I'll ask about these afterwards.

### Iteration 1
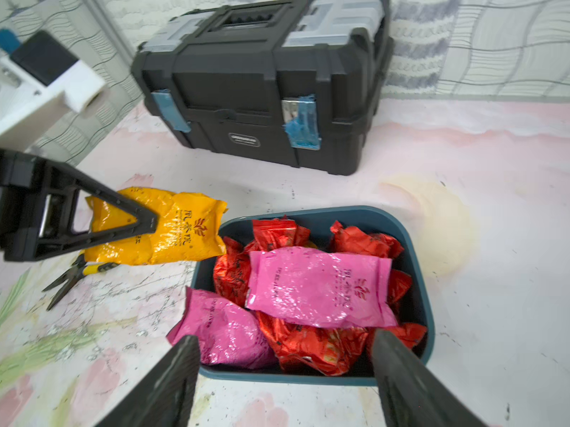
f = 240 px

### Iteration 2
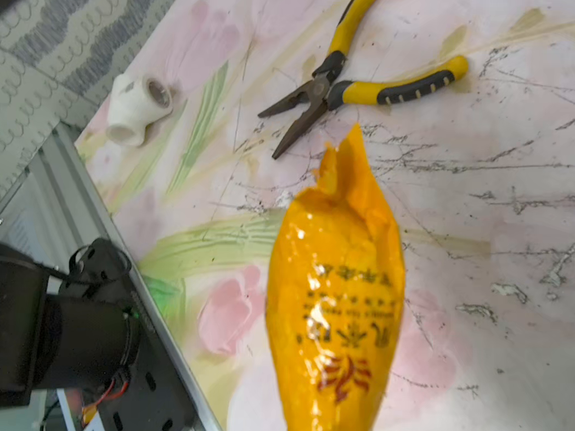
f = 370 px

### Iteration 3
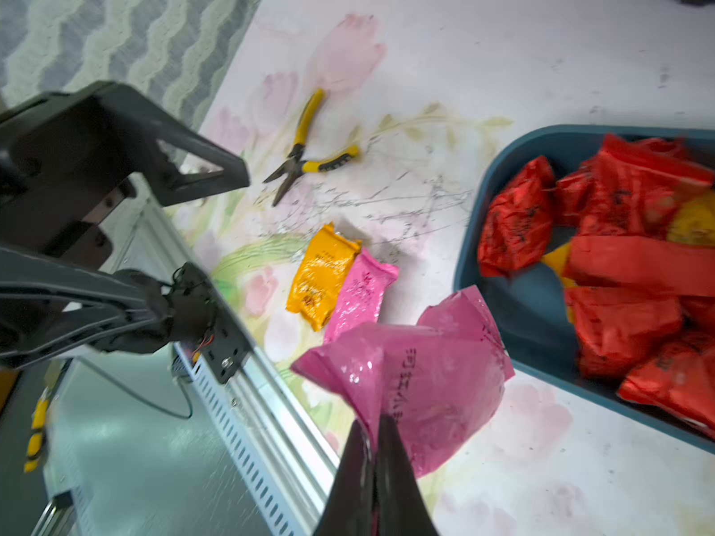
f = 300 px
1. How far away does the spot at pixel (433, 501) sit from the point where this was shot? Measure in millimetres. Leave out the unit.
283
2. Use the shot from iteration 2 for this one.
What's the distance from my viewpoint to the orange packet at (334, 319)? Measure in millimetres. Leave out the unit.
67
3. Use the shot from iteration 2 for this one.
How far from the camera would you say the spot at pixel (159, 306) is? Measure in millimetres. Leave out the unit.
319
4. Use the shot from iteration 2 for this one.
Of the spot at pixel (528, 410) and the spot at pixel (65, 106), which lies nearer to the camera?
spot at pixel (528, 410)
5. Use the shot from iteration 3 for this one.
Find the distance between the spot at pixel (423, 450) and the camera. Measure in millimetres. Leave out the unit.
104
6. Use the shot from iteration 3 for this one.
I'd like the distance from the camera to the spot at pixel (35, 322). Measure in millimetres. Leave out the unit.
133
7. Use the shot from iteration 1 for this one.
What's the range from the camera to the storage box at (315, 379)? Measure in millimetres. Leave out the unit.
205
